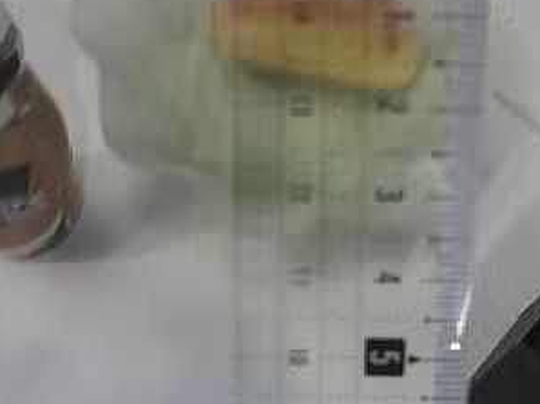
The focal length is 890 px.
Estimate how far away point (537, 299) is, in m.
0.471
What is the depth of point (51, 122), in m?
0.384
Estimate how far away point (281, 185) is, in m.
0.101
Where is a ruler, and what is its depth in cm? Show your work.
Pixel: (350, 294)
Edges: (236, 347), (459, 351)
Apparent size = √((459 − 236)² + (351 − 347)²) = 223 px
True size ≈ 2.7 cm
Distance = focal length × true size / apparent size = 890 × 2.7 / 223 = 10.8 cm
